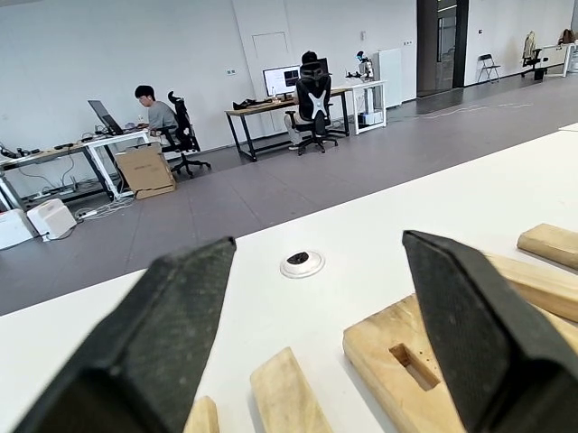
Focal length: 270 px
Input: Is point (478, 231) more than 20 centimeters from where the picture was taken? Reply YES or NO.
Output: YES
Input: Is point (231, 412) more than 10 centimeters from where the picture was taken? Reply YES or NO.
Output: YES
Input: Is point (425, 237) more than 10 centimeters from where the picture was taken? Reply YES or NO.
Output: NO
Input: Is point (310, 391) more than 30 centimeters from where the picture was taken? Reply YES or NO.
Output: NO
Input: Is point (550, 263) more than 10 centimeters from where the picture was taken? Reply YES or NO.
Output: YES
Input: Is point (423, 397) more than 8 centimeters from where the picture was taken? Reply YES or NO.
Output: YES
